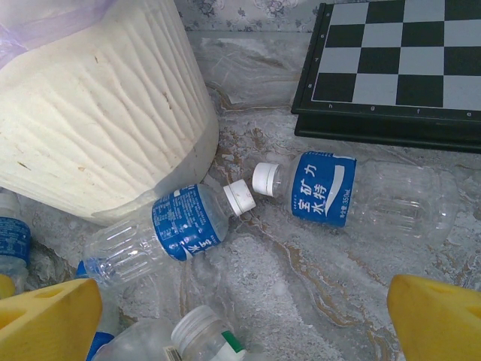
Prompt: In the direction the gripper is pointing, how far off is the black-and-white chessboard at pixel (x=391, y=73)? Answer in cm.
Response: 24.6

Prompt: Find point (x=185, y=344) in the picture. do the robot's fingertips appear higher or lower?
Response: higher

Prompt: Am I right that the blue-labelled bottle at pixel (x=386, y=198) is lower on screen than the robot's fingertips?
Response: no

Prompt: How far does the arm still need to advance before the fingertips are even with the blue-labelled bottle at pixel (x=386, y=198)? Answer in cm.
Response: 12.4

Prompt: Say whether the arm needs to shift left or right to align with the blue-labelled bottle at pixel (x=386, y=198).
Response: right

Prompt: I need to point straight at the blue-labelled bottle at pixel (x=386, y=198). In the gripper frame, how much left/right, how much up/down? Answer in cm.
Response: right 10.9 / down 3.5

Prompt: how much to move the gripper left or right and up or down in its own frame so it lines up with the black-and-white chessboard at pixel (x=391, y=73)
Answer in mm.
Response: right 154 / up 44

